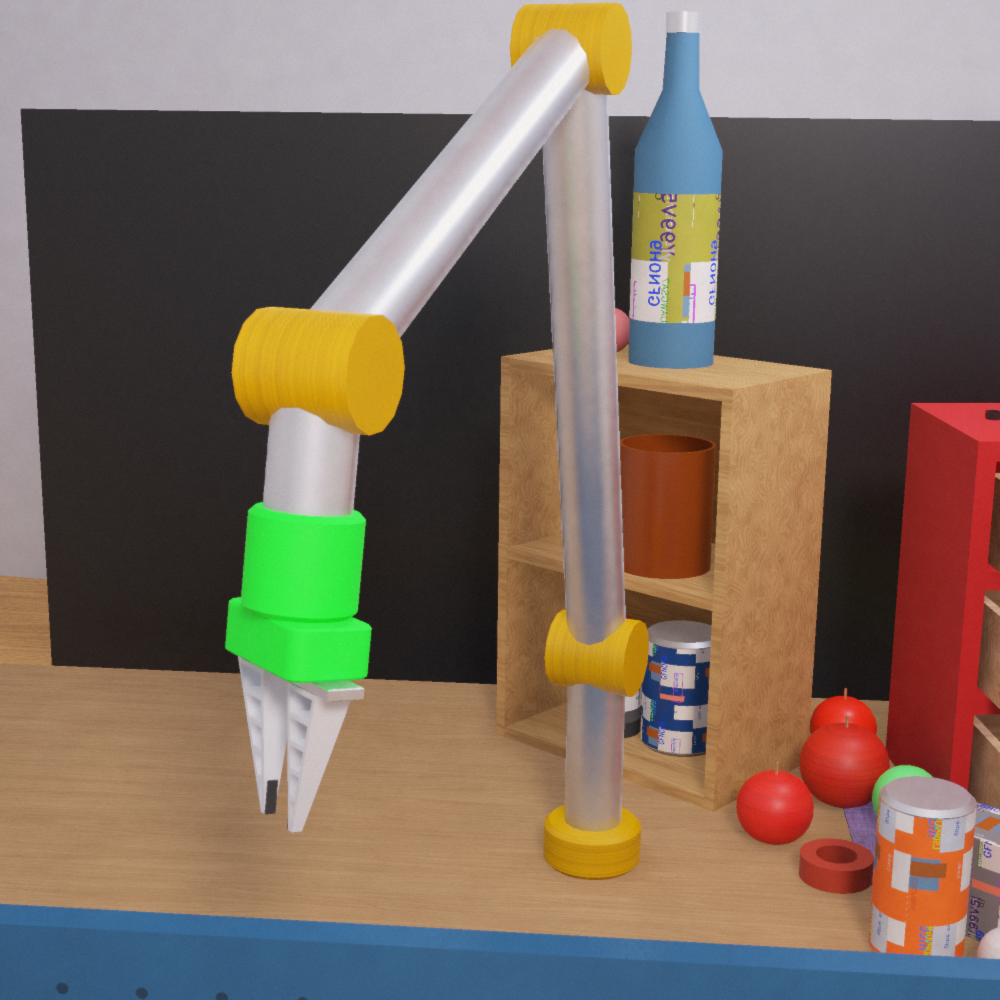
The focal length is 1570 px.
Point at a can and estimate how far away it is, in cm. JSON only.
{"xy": [922, 867], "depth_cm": 107.7}
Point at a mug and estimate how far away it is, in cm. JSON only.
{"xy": [667, 505], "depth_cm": 135.7}
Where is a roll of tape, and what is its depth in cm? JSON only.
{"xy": [836, 866], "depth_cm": 120.8}
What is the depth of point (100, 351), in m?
1.786
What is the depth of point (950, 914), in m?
1.087
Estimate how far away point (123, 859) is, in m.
1.251
